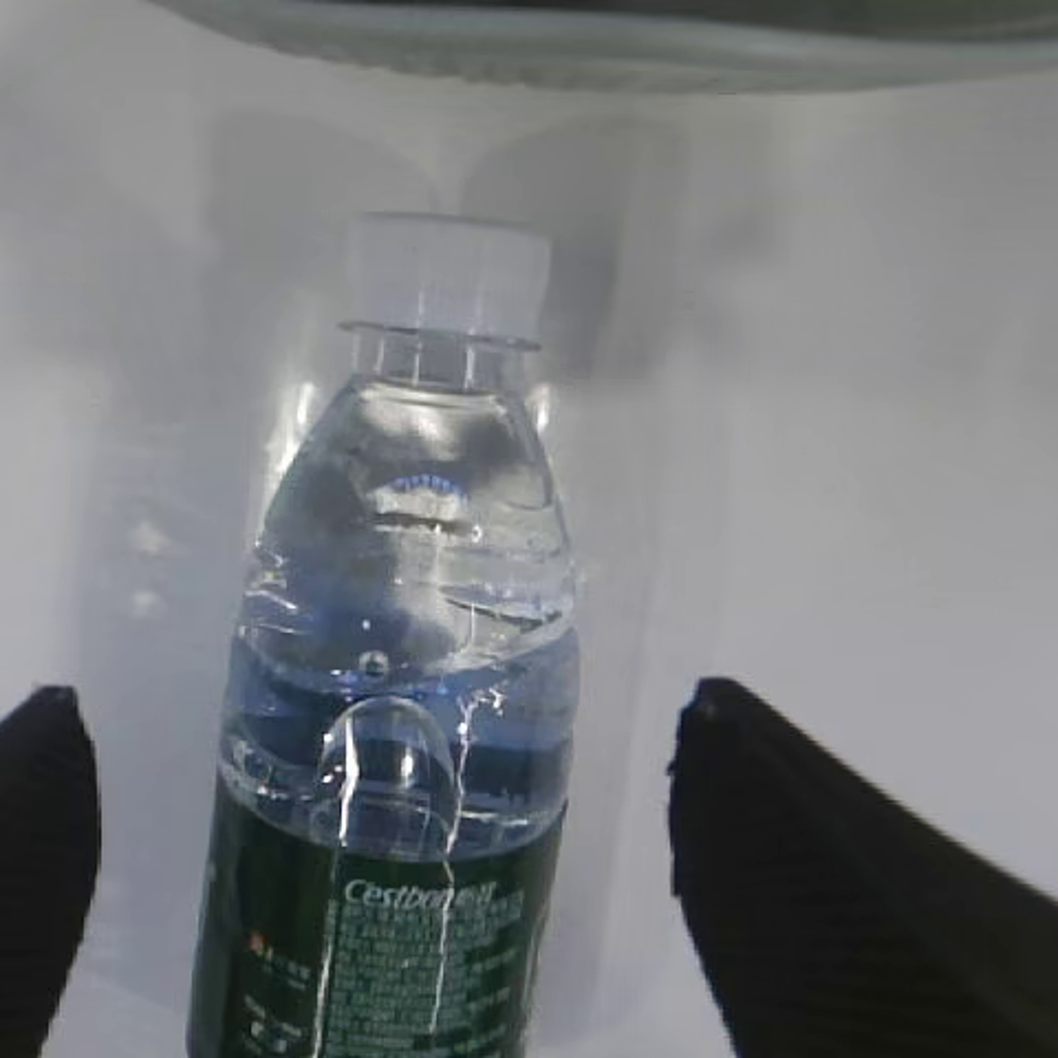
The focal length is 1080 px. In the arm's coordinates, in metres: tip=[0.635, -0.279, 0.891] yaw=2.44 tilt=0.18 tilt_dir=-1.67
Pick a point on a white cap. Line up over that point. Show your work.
White cap: pixel (424, 270)
Spot straight below the gripper: (399, 585)
Offset right in the image ≈ 0.003 m
Offset up in the image ≈ 0.044 m
Image right, in the arm's axes = (cos(yaw), sin(yaw)) = (cos(2.44), sin(2.44)) = (-0.764, 0.645)
Image up, in the arm's axes = (-sin(yaw), cos(yaw)) = (-0.645, -0.764)
Move = offset right * image right + offset up * image up = 0.003 * (-0.764, 0.645) + 0.044 * (-0.645, -0.764) = (-0.031, -0.032) m
New position = tip + move = (0.635, -0.279) + (-0.031, -0.032) = (0.604, -0.311) m
Distance to move = sqrt((-0.031)^2 + (-0.032)^2) = 0.045 m
Already lined up (within 0.02 m)? 0.045 >= 0.02, so no
